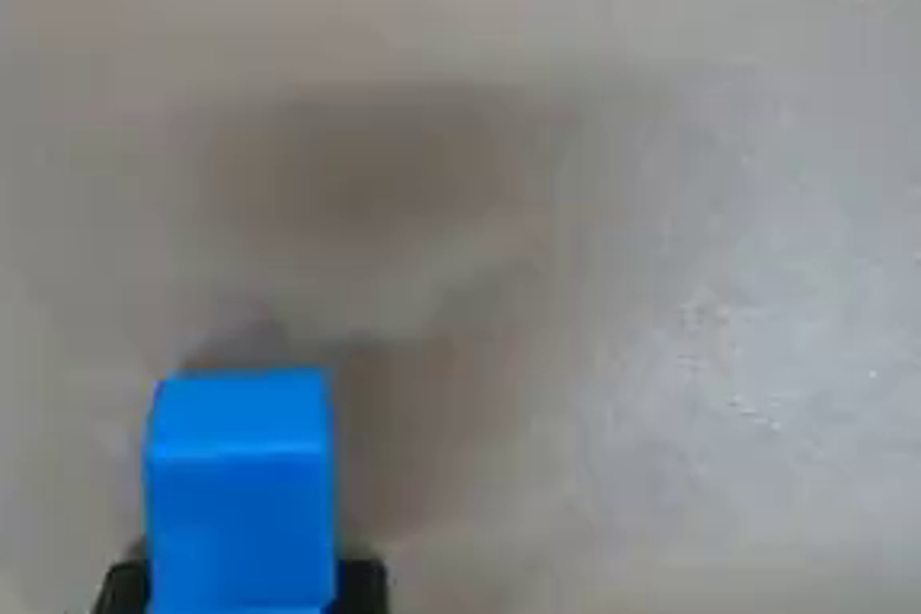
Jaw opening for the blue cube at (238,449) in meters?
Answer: Approx. 0.019 m
